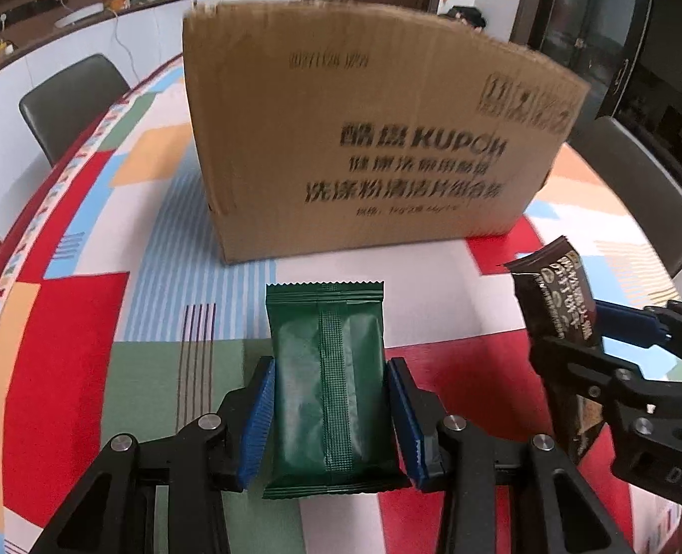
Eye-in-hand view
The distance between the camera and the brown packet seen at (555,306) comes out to 11 cm.
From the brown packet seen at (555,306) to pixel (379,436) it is 9 cm.
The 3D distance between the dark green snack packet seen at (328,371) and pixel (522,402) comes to 13 cm.
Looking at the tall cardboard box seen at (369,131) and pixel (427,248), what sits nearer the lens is the tall cardboard box seen at (369,131).
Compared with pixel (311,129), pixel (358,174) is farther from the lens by 3 cm.
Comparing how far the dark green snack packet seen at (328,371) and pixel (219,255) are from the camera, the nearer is the dark green snack packet seen at (328,371).
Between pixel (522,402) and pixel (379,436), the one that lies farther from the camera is pixel (522,402).
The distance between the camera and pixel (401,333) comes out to 18 cm.
